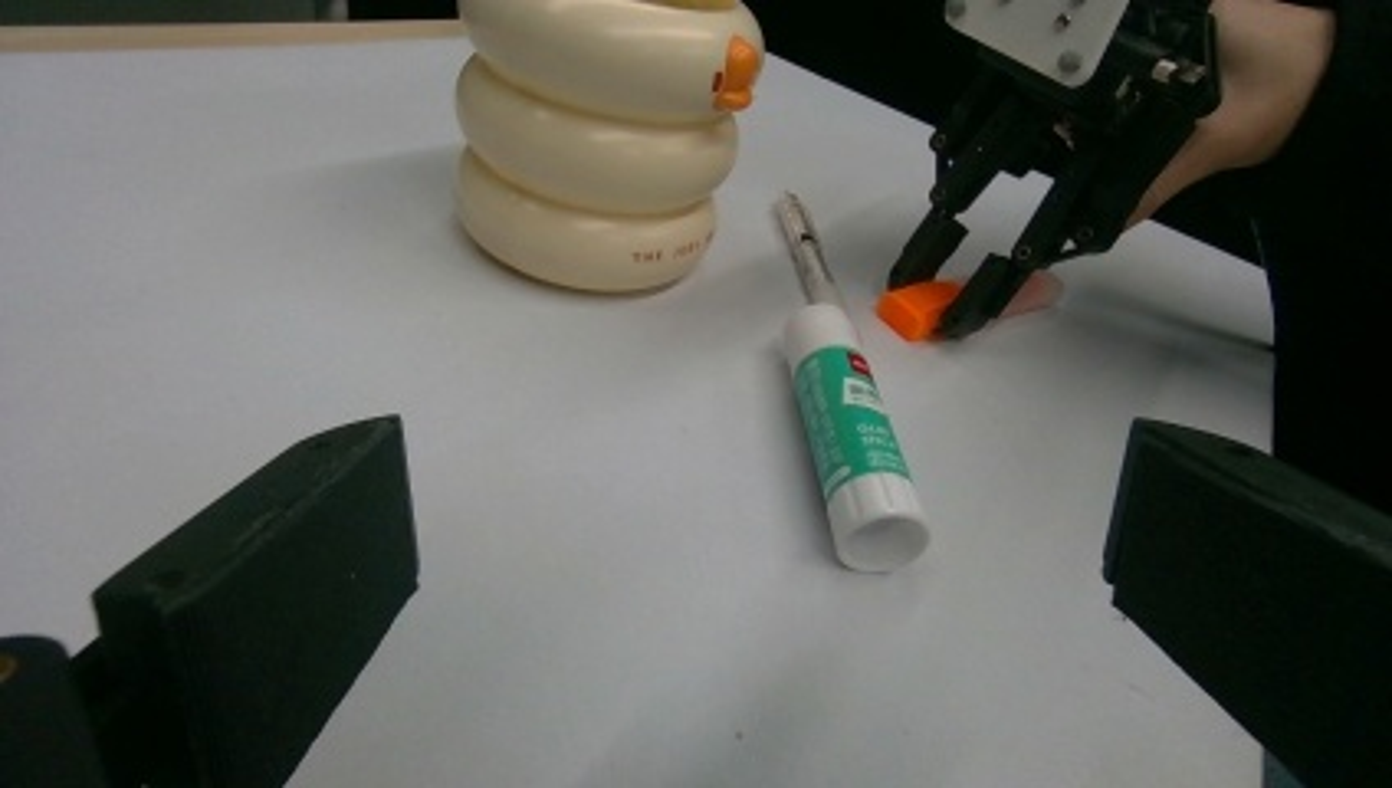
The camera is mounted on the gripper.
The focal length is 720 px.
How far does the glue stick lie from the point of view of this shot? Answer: About 202 millimetres.
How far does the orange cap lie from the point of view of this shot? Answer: About 299 millimetres.
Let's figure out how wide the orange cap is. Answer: 27 millimetres, roughly.
